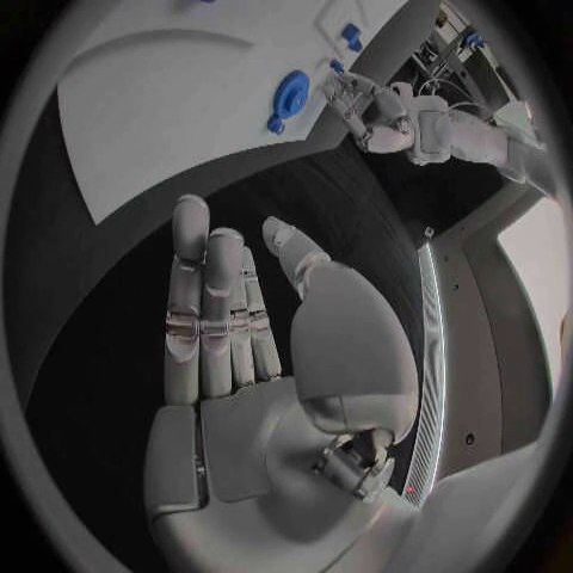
The spot at pixel (236,149) further away than the spot at pixel (303,116)?
no

distance from the spot at pixel (236,149) to the spot at pixel (192,177)?
about 2.6 inches

Does the spot at pixel (322,124) fall at a range of less than 30 inches from the camera?
yes

closer to camera: the spot at pixel (164,186) or the spot at pixel (192,177)?
the spot at pixel (164,186)

Can you tell how far the spot at pixel (185,136) is from the camera?
about 4.3 inches

What distance separates the spot at pixel (164,186) from the spot at pixel (185,136)?
about 2.2 inches

